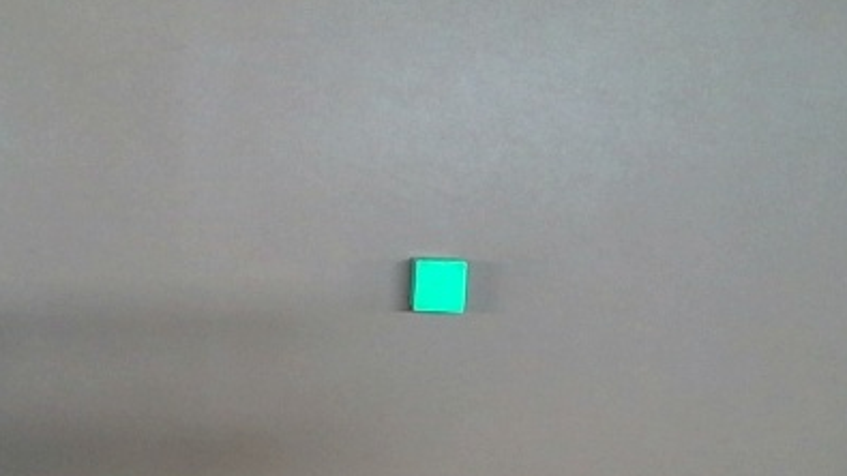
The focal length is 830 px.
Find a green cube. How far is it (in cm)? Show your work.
Location: (436, 277)
Edges: (412, 285), (466, 285)
Size in the image = 466 - 412 = 54 px
Real size ≈ 3.7 cm
Depth = focal length * real size / size in the image = 830 * 3.7 / 54 = 56.9 cm
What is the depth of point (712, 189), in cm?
59.0
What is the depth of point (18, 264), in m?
0.611
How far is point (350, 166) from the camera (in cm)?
59.1
